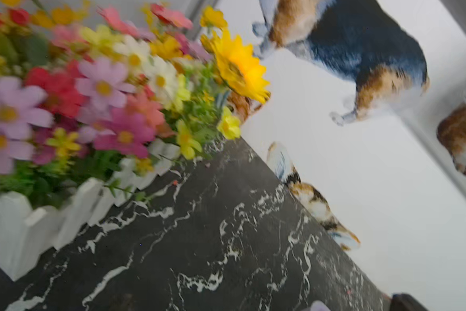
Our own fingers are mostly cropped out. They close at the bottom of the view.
**Question:** How far must I translate sideways so my jaws align with the white flower box at [21, 230]? Report lengths in mm.
**Answer:** Left 162 millimetres

**Question:** Quick check: fingertips to the white flower box at [21, 230], along the approach axis, how far? Report lengths in mm.
**Answer:** 75 millimetres

